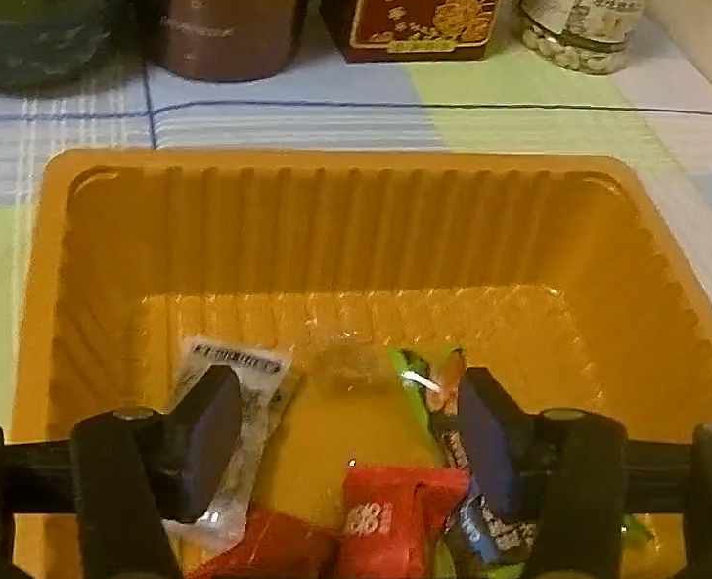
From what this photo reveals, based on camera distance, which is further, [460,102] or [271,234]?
[460,102]

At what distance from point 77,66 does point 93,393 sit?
0.22 metres

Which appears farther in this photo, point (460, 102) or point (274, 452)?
point (460, 102)

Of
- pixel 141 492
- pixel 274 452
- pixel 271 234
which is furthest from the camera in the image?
pixel 271 234

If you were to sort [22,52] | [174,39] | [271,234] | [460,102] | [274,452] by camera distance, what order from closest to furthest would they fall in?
[274,452] → [271,234] → [22,52] → [174,39] → [460,102]

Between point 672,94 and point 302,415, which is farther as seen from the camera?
point 672,94

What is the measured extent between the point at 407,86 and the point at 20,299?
27.9cm

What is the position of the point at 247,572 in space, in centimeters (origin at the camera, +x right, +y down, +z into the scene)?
(-3.3, 8.8, 21.3)

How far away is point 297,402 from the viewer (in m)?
0.30

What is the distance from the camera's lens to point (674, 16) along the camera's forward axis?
59.2cm

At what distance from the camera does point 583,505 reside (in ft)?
0.26

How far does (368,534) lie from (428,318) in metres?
0.12

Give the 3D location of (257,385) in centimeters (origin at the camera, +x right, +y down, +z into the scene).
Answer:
(-3.7, 3.7, 27.7)

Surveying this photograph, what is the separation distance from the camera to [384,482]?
264 mm

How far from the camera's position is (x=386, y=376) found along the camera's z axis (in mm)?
315

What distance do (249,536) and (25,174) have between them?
22.9 centimetres

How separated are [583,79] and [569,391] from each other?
28.4 cm

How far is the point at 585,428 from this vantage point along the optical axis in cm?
9.8

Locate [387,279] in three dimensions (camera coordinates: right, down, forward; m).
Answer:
(0.015, -0.005, 0.343)

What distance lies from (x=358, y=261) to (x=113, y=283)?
0.11 m

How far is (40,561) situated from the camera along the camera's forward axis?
17.3cm

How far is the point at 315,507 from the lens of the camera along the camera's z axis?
271mm

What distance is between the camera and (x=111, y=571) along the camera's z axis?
6.6 centimetres
